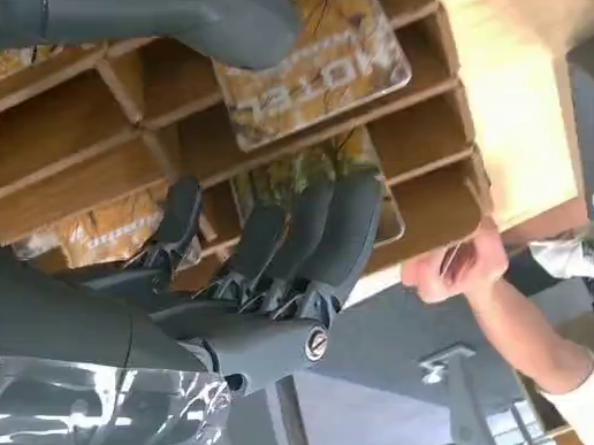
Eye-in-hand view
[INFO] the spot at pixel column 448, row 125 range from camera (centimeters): 17.5
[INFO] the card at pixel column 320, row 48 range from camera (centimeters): 14.8
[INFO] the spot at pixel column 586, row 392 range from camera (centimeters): 62.6
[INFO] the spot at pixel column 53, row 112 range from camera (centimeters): 18.2
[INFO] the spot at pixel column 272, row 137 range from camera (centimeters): 14.7
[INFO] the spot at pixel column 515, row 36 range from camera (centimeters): 29.1
